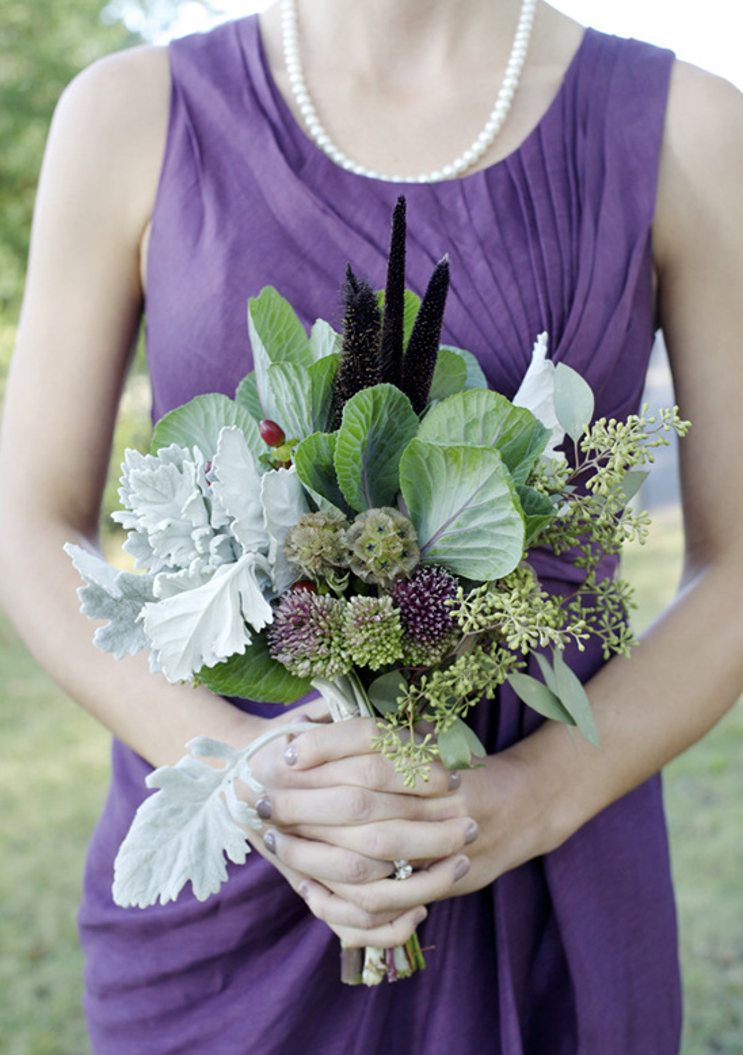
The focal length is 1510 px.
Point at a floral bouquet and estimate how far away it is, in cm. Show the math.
Position in the image: (361, 556)
Edges: (117, 898), (545, 339)
Size in the image = sqrt((545 - 117)^2 + (898 - 339)^2) = 704 px
Actual size: about 40.0 cm
Depth = focal length * actual size / size in the image = 1510 * 40.0 / 704 = 85.8 cm
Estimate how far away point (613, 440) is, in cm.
85.8
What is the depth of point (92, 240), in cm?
109.5
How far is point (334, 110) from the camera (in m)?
1.15
